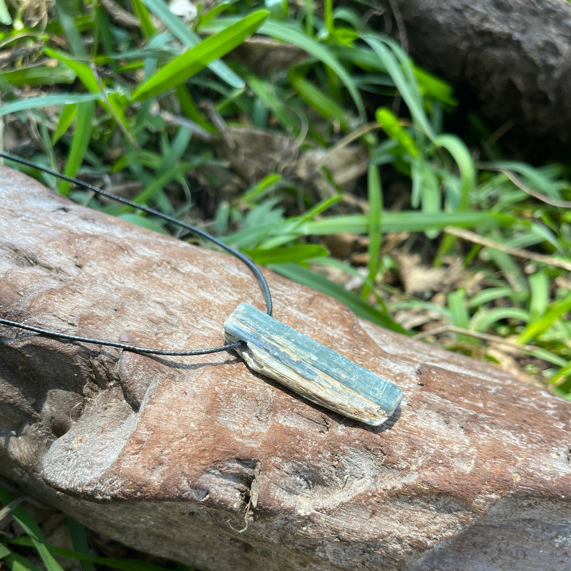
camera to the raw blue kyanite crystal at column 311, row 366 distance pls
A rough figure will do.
It's about 20 cm away.
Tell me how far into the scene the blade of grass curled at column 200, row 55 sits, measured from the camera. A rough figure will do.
Depth: 25 cm.
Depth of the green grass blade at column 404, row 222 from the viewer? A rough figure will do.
Its depth is about 28 cm.
